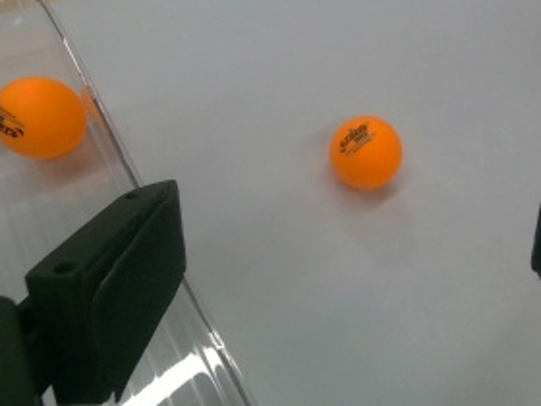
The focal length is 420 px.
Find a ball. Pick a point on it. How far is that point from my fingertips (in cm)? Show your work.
Where the fingertips would meet: at (352, 202), depth: about 11.4 cm
Ball: at (366, 151), depth: about 21.6 cm
Ahead = object depth - fingertip depth = 21.6 - 11.4 = 10.2 cm
Right of the fingertips: about 1.5 cm
Down from the fingertips: about -1.9 cm
Distance = sqrt(ahead^2 + right^2 + down^2) = sqrt(10.2^2 + 1.5^2 + (-1.9)^2) = 10.5 cm
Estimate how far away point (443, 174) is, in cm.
26.0
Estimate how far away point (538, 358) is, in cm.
20.5
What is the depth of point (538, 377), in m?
0.200
